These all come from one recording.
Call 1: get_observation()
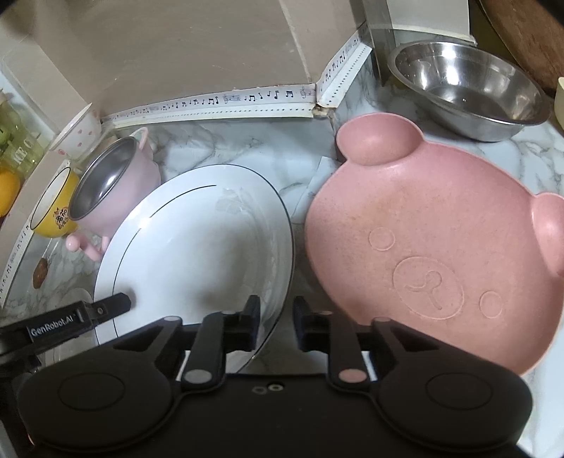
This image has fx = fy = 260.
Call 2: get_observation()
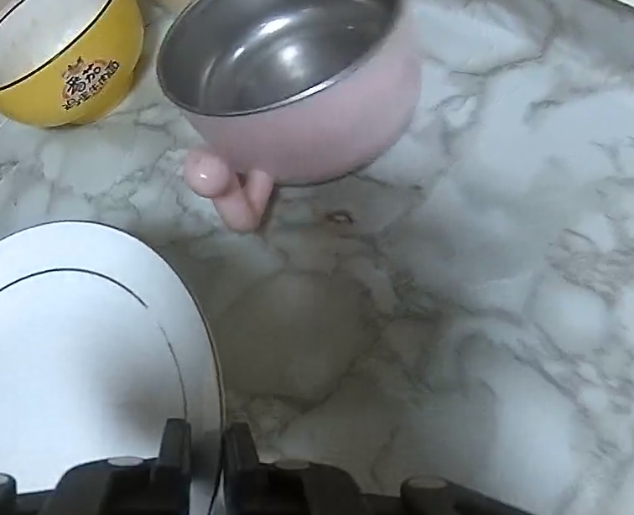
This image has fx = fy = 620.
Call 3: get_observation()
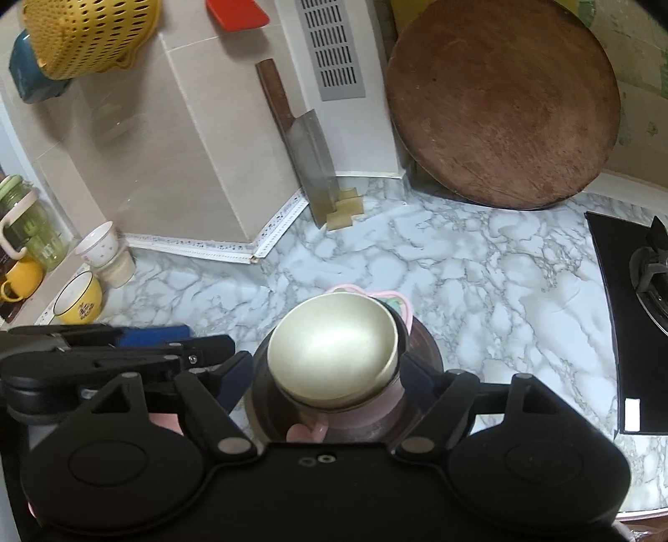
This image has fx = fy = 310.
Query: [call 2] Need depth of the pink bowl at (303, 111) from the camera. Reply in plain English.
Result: Depth: 0.244 m.
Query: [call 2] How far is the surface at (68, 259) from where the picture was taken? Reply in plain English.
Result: Approximately 0.185 m.
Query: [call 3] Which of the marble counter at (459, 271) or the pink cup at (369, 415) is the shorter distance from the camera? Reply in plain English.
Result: Looks like the pink cup.
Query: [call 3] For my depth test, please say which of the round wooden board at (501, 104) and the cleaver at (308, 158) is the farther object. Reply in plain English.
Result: The cleaver.
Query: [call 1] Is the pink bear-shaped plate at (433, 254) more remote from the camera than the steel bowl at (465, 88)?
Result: No.
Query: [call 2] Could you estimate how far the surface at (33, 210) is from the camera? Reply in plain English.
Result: Its depth is about 0.380 m.
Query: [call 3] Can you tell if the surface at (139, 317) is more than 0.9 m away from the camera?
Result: No.
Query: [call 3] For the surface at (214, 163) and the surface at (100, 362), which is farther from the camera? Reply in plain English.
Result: The more distant is the surface at (214, 163).
